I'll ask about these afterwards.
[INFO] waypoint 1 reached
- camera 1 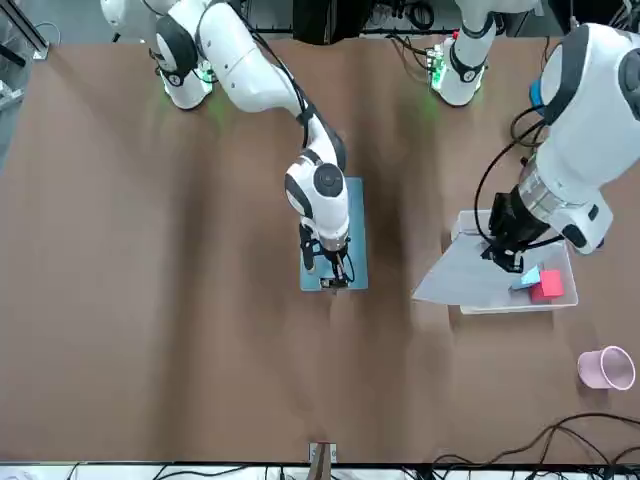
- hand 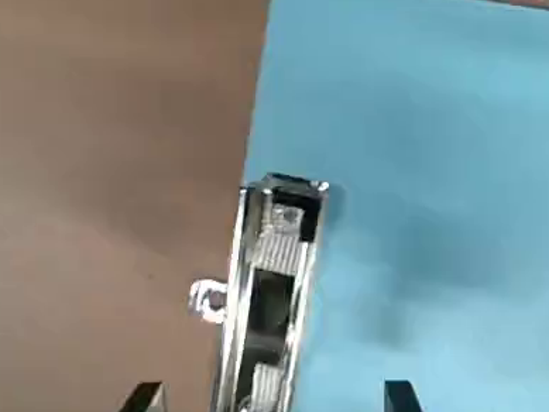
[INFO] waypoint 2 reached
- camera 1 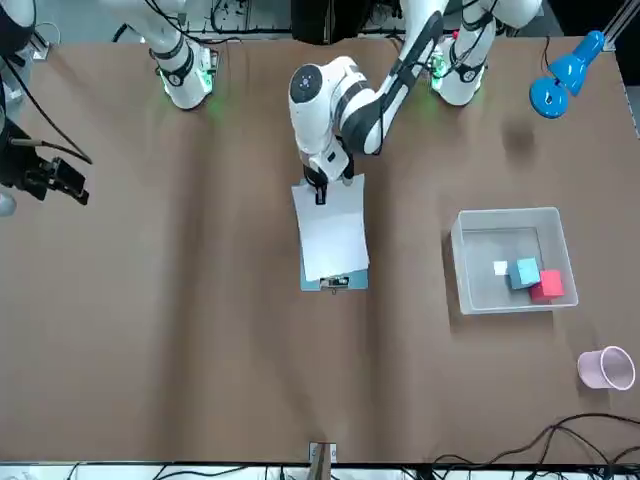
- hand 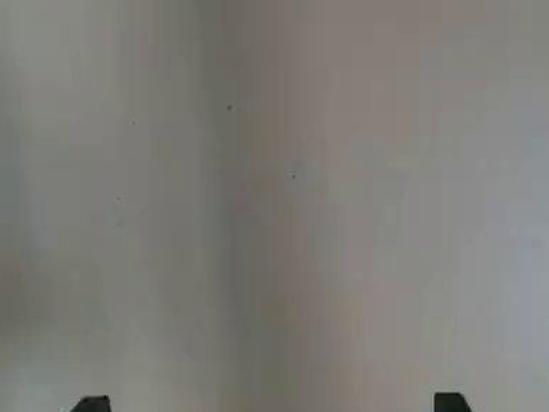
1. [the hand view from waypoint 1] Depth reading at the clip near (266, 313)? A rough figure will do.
18 centimetres
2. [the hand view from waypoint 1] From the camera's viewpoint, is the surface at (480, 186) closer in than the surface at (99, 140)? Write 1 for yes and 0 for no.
1
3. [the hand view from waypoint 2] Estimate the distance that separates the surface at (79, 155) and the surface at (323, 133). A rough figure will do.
26 centimetres
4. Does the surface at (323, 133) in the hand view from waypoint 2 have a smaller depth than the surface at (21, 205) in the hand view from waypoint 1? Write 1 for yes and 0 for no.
0
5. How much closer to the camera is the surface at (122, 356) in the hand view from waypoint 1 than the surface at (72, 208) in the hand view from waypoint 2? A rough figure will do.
39 centimetres
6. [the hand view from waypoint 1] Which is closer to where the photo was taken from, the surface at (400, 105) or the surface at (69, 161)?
the surface at (400, 105)
